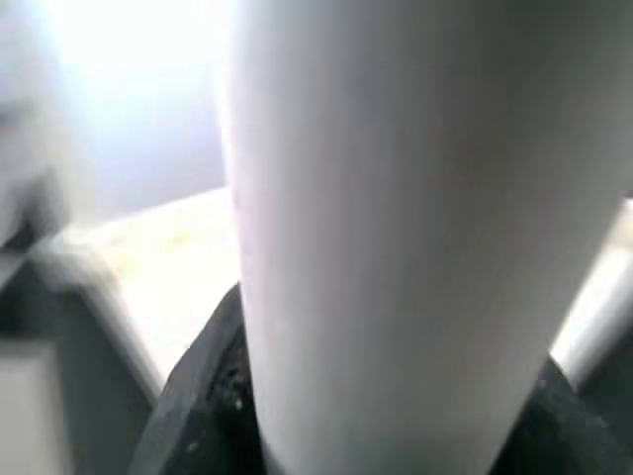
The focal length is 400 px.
1. how far away is the surface at (327, 292) from the camera in this shot
Use cm. Format: JSON
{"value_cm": 5.4}
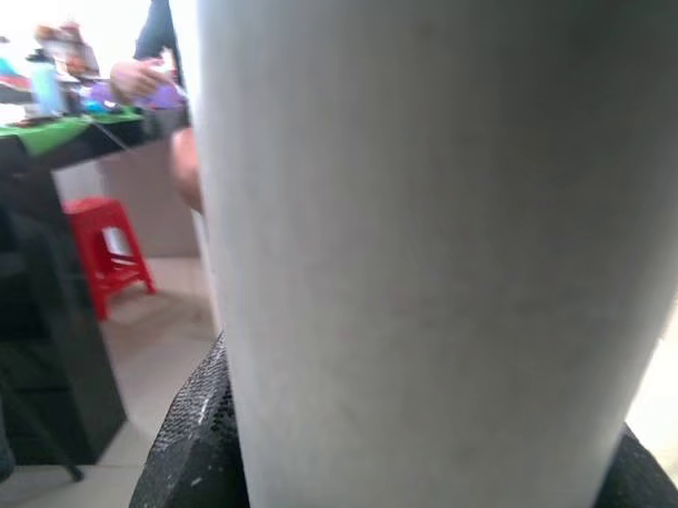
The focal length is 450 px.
2. how far away is the surface at (430, 203) from the camera in this shot
Use cm. Format: JSON
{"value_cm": 4.6}
